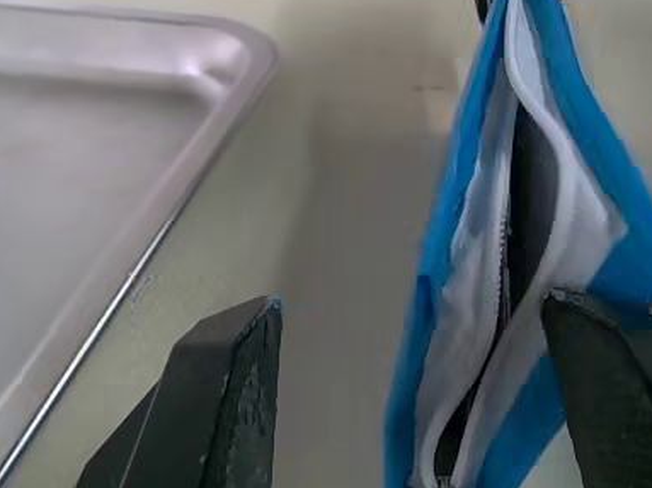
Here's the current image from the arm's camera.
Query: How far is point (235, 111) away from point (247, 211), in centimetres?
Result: About 4.2 cm, straight-line.
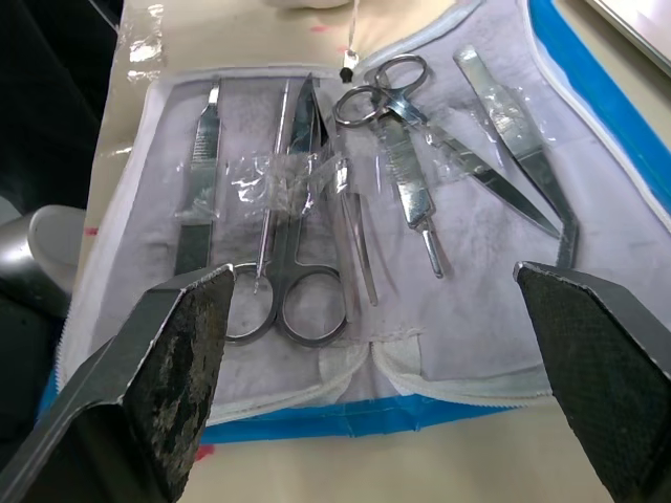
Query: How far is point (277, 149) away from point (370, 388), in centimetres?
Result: About 9.4 cm, straight-line.
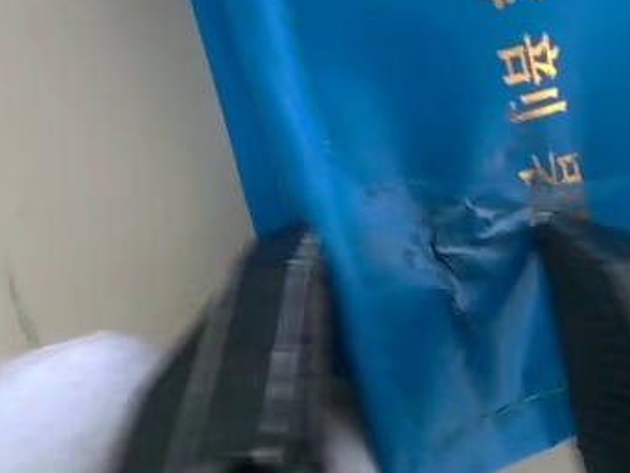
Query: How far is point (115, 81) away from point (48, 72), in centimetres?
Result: About 1.0 cm, straight-line.
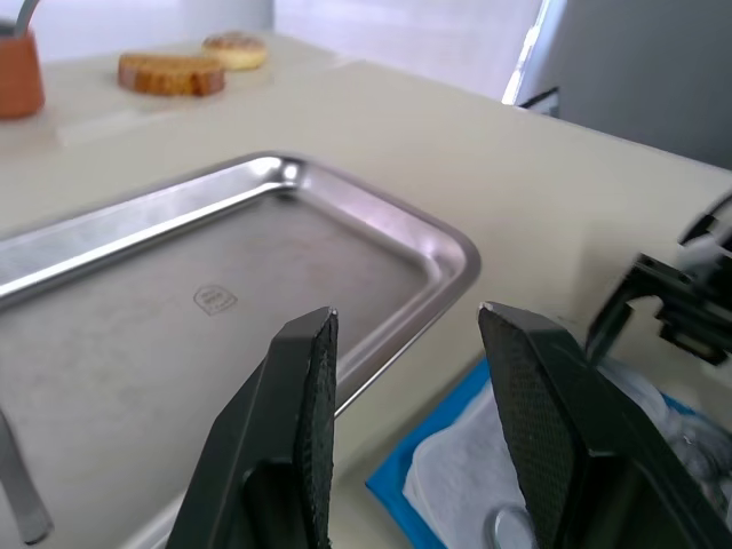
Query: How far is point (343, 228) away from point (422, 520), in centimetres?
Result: About 22.4 cm, straight-line.
